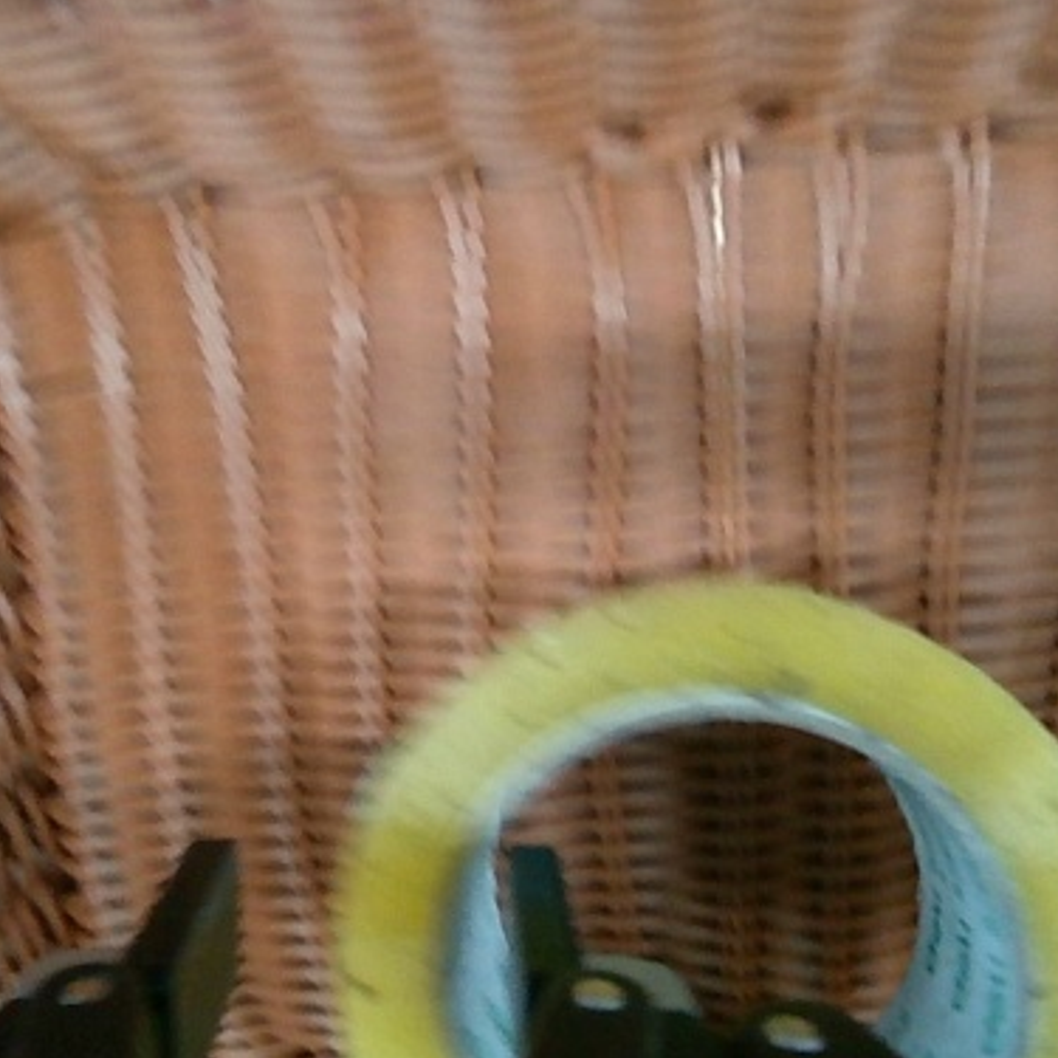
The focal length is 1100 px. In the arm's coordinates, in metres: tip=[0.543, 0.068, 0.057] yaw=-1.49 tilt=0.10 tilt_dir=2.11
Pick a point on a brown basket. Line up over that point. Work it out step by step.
Brown basket: at (136, 292)
Going straight down, the gripper lands at: (369, 944)
Gap right in the image: about -0.049 m
Gap up in the image: about 0.101 m
Image right, in the arm's axes = (cos(yaw), sin(yaw)) = (cos(-1.49), sin(-1.49)) = (0.081, -0.997)
Image up, in the arm's axes = (-sin(yaw), cos(yaw)) = (0.997, 0.081)
Move = gap right * image right + gap up * image up = -0.049 * (0.081, -0.997) + 0.101 * (0.997, 0.081) = (0.097, 0.057) m
Target = tip + move = (0.543, 0.068) + (0.097, 0.057) = (0.640, 0.125) m
Distance to move = sqrt(0.097^2 + 0.057^2) = 0.113 m
Lined up before moving (within 0.02 m)? 0.113 >= 0.02, so no
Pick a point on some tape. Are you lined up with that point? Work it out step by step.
Tape: at (1034, 1005)
Going straight down, the gripper lands at: (369, 944)
Gap right in the image: about 0.095 m
Gap up in the image: about -0.006 m
Image right, in the arm's axes = (cos(yaw), sin(yaw)) = (cos(-1.49), sin(-1.49)) = (0.081, -0.997)
Image up, in the arm's axes = (-sin(yaw), cos(yaw)) = (0.997, 0.081)
Move = gap right * image right + gap up * image up = 0.095 * (0.081, -0.997) + (-0.006) * (0.997, 0.081) = (0.002, -0.095) m
Target = tip + move = (0.543, 0.068) + (0.002, -0.095) = (0.545, -0.027) m
Distance to move = sqrt(0.002^2 + (-0.095)^2) = 0.095 m
Lined up (within 0.02 m)? 0.095 >= 0.02, so no
